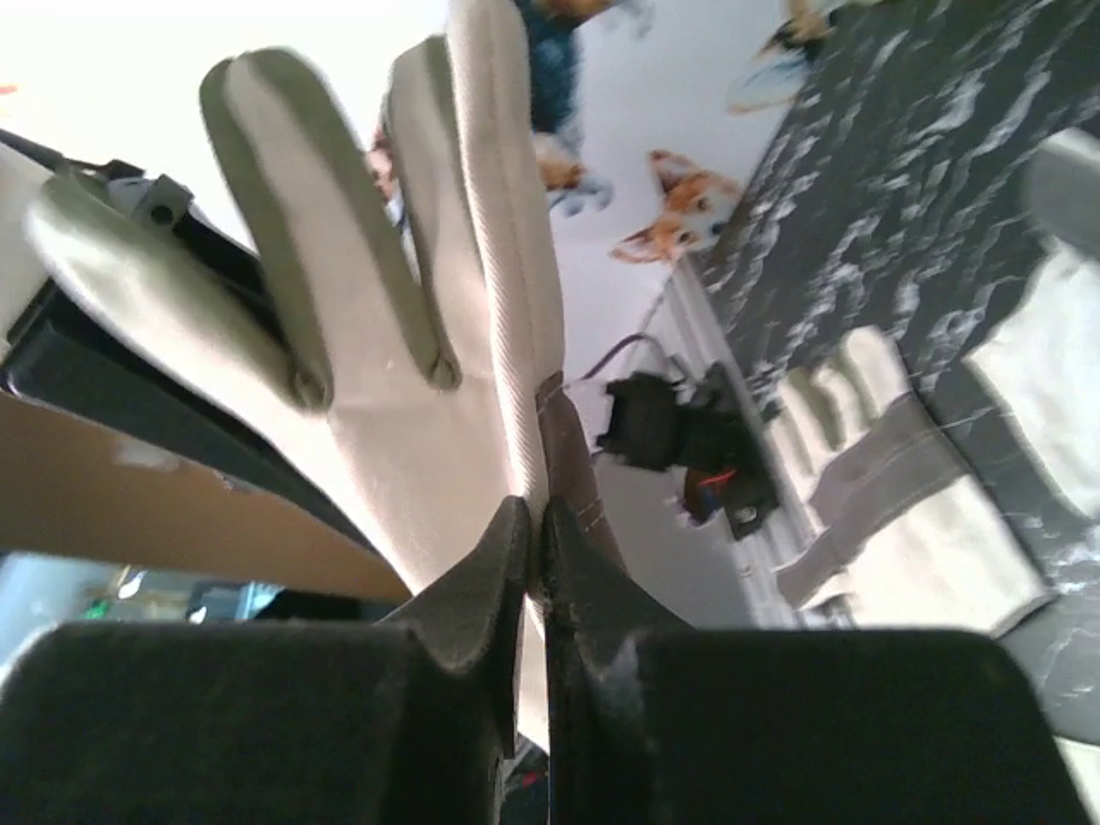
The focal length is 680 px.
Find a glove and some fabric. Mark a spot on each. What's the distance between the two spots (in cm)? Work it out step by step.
Glove: at (409, 394), depth: about 17.8 cm
Fabric: at (1037, 365), depth: about 37.5 cm
Difference in the image plane: about 31.1 cm
Depth difference = 37.5 - 17.8 = 19.7 cm
Distance = sqrt(difference in the image plane^2 + depth difference^2) = sqrt(31.1^2 + 19.7^2) = 36.8 cm
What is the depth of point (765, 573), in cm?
58.3
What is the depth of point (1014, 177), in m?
0.427
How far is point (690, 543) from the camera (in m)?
0.718
